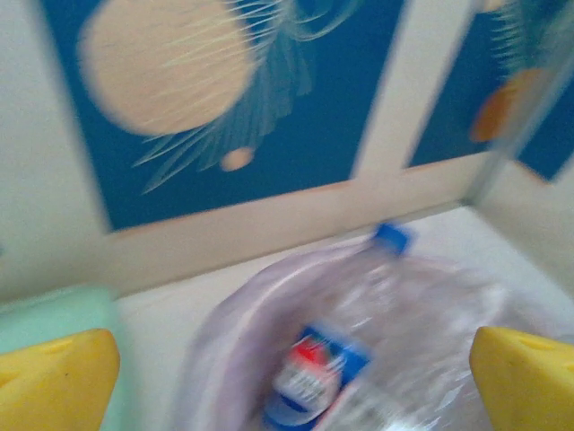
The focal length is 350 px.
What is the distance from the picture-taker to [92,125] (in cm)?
38.3

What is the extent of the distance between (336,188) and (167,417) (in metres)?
0.443

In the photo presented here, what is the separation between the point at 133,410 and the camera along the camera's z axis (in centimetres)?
41.1

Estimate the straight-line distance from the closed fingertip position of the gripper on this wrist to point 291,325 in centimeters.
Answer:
18.1

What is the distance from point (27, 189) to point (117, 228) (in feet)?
0.399

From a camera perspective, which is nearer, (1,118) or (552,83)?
(1,118)

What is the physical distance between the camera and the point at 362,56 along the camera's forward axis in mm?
480

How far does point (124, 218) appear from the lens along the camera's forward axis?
486 mm

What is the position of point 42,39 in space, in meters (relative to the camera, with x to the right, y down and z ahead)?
(-0.220, -0.158, 0.314)

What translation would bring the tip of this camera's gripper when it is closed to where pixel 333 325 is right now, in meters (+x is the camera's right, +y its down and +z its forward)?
(0.032, 0.046, 0.164)

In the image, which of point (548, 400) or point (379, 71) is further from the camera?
point (379, 71)

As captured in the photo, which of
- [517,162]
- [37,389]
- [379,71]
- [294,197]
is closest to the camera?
[37,389]

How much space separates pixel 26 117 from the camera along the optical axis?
0.349 m

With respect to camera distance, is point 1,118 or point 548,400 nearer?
point 548,400

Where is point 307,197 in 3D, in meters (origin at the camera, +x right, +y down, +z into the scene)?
(0.035, -0.030, 0.630)

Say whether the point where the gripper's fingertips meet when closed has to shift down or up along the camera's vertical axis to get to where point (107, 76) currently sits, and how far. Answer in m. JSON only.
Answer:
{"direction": "up", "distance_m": 0.176}

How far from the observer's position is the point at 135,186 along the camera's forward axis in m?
0.460

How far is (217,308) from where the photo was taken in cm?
24.5

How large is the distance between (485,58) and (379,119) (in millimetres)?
213

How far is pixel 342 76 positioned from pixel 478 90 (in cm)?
31.4

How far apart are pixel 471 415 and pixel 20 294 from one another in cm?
56.4

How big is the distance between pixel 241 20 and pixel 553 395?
0.409m

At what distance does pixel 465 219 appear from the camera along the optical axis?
2.666 ft

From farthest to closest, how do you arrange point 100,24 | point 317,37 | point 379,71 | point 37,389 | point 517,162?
point 517,162
point 379,71
point 317,37
point 100,24
point 37,389

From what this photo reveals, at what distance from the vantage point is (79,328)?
0.427 metres

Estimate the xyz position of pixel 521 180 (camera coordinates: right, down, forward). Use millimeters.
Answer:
(523, -78, 781)

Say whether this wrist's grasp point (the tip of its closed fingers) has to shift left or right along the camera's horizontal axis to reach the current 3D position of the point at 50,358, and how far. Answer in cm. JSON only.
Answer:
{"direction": "left", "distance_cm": 5.2}
